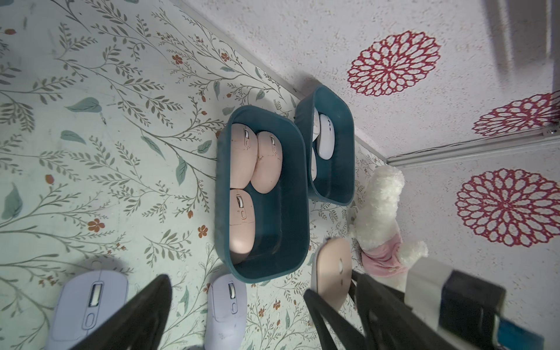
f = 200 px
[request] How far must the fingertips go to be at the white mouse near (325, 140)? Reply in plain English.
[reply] The white mouse near (325, 140) lies roughly 44.5 centimeters from the fingertips.
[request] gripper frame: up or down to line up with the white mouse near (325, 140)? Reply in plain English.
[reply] In the gripper's frame, pointing straight at the white mouse near (325, 140) requires the gripper to move down.
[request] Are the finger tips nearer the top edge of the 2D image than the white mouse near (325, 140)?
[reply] No.
